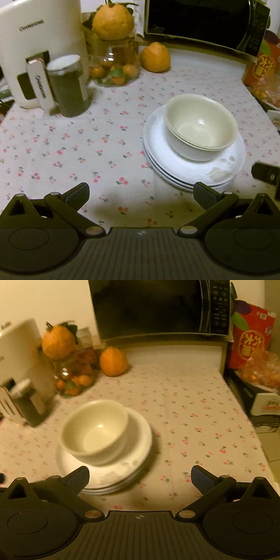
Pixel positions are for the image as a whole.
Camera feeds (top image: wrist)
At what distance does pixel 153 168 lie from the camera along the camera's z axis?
9.67 inches

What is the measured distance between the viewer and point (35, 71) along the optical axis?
0.23 m

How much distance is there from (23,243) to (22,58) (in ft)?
1.14

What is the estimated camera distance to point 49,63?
0.821 feet

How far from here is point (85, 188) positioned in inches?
4.78

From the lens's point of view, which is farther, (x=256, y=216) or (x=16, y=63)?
(x=16, y=63)

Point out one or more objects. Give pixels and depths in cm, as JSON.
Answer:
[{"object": "white appliance", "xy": [35, 54], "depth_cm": 24.0}, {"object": "dark jar", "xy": [67, 86], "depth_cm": 26.5}, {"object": "red box", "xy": [265, 65], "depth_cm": 56.4}, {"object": "microwave", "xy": [203, 22], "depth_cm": 36.7}]

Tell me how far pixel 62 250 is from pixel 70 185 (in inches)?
7.70

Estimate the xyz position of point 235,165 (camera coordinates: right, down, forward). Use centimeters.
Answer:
(14.7, 3.9, 21.3)

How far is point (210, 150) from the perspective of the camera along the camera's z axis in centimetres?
18.3

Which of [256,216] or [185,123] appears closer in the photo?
[256,216]

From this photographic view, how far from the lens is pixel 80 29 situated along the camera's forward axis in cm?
28.7

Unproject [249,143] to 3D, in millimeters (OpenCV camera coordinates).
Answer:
(244, 5, 297)

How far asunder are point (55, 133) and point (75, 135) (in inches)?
1.82

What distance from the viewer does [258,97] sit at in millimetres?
602

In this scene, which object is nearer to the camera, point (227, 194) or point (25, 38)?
point (227, 194)

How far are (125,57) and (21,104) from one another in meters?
0.30

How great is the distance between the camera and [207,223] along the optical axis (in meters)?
0.06
